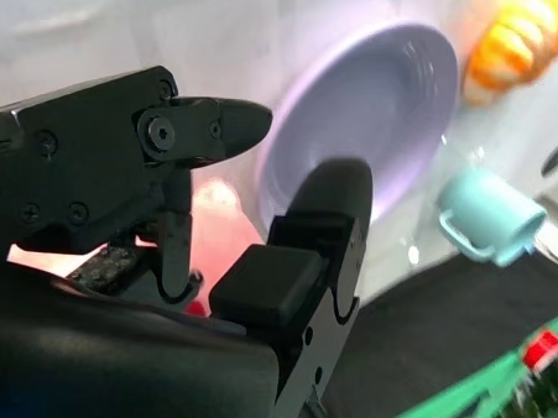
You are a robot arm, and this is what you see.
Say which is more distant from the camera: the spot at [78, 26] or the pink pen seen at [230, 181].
I don't see a pink pen.

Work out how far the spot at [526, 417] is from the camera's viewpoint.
367.0 centimeters

